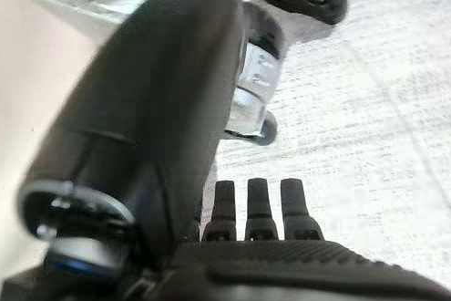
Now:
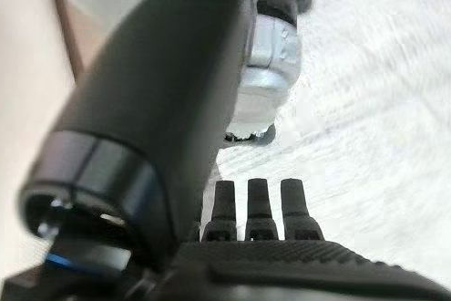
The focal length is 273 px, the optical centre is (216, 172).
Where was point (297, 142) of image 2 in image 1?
[294, 149]
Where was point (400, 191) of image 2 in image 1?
[377, 216]
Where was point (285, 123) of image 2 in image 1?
[288, 128]
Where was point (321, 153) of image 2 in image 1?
[314, 164]
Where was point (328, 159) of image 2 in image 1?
[319, 171]
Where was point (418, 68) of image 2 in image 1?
[426, 105]
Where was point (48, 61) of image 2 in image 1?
[72, 32]
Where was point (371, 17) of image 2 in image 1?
[395, 44]
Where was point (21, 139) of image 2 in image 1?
[34, 105]
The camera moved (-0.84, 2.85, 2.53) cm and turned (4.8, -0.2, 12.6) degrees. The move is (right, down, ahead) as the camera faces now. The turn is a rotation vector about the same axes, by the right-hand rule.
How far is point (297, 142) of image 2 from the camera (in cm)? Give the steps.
Same point in image 1: (294, 149)
Lens distortion: small
Without the rotation = (294, 149) rotated by (-4.8, 0.2, -12.6) degrees = (290, 155)
Shift in y = 155 - 142 = 13 px
Pixels from centre = 155 - 172 = -17 px
Depth = (focal length × move down - pixels from centre × move ahead) / shift = (273 × 2.85 - (-17) × 2.53) / 13 = (778.05 - (-43.01)) / 13 = 821.06 / 13 = 63.2 cm
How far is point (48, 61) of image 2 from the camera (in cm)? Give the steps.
Same point in image 1: (72, 32)
Lens distortion: small
Without the rotation = (72, 32) rotated by (-4.8, 0.2, -12.6) degrees = (54, 93)
Shift in y = 93 - 61 = 32 px
Pixels from centre = 93 - 172 = -79 px
Depth = (focal length × move down - pixels from centre × move ahead) / shift = (273 × 2.85 - (-79) × 2.53) / 32 = (778.05 - (-199.87)) / 32 = 977.92 / 32 = 30.6 cm
